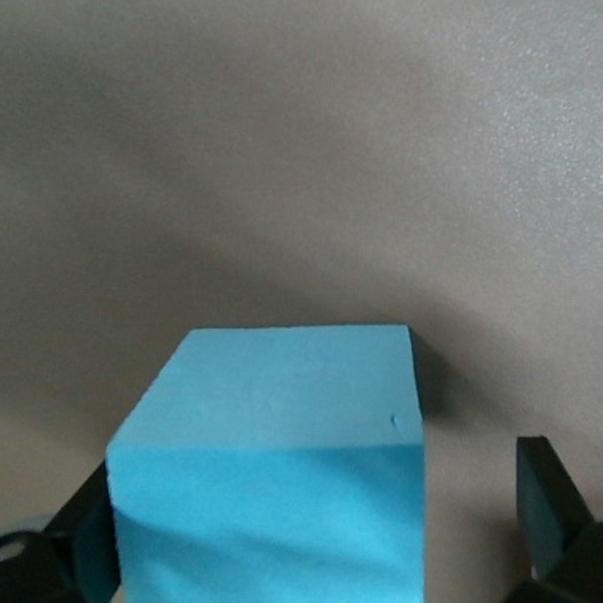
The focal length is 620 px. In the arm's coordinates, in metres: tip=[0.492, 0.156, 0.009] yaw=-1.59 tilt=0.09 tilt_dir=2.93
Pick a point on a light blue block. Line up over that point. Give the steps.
Light blue block: at (265, 463)
Where the gripper would land: (336, 447)
Gap right in the image: about -0.009 m
Gap up in the image: about 0.025 m (measured parallel to the ground, though from here the point appears below the landing spot)
Image right, in the arm's axes = (cos(yaw), sin(yaw)) = (cos(-1.59), sin(-1.59)) = (-0.019, -1.000)
Image up, in the arm's axes = (-sin(yaw), cos(yaw)) = (1.000, -0.019)
Move = gap right * image right + gap up * image up = -0.009 * (-0.019, -1.000) + 0.025 * (1.000, -0.019) = (0.025, 0.009) m
Goal = tip + move = (0.492, 0.156) + (0.025, 0.009) = (0.517, 0.165) m
Length of the move = sqrt(0.025^2 + 0.009^2) = 0.027 m
Lined up before the move (within 0.02 m)? 0.027 >= 0.02, so no
